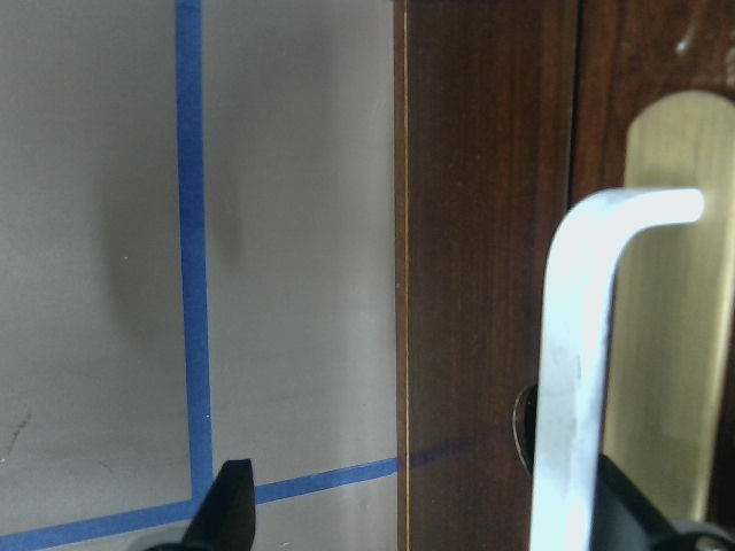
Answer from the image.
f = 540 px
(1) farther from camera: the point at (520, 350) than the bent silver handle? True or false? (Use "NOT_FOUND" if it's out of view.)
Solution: true
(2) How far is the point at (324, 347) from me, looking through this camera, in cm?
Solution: roughly 27.5 cm
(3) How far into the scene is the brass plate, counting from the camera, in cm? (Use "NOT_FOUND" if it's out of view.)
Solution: roughly 12.7 cm
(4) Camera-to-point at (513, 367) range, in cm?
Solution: roughly 19.4 cm
